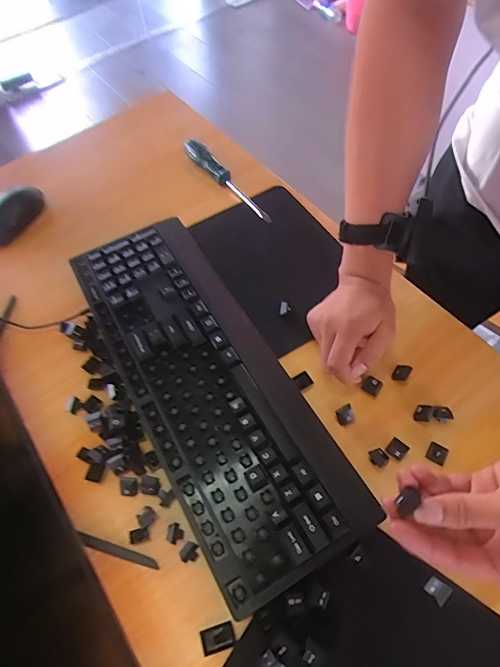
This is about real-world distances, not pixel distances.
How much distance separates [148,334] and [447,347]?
327mm

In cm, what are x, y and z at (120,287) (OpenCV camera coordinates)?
(-15.5, -5.6, 50.8)

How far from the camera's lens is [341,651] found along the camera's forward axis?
328 millimetres

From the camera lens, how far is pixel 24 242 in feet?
1.86

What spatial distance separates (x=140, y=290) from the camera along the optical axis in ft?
1.66

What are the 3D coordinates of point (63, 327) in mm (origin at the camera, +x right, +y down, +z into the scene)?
(-218, -7, 497)

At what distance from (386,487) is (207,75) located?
7.269 ft

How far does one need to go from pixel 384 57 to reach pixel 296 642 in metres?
0.47

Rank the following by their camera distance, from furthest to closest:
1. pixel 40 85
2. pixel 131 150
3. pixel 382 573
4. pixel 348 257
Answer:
pixel 40 85 → pixel 131 150 → pixel 348 257 → pixel 382 573

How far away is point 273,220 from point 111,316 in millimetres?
248

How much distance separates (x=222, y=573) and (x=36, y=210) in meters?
0.55

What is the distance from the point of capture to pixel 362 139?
0.38 meters

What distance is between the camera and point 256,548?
360 mm

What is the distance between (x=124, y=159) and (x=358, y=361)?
485 mm

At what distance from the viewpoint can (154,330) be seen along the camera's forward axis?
18.57 inches

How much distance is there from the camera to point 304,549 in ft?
1.15

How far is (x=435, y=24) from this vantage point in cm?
32.7

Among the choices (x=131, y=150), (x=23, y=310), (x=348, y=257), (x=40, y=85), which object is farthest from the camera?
(x=40, y=85)

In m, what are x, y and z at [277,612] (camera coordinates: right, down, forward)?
(0.022, 0.224, 0.341)

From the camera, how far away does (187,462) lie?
406 mm

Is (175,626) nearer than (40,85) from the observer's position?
Yes

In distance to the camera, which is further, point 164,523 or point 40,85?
point 40,85

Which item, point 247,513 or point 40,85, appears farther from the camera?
point 40,85
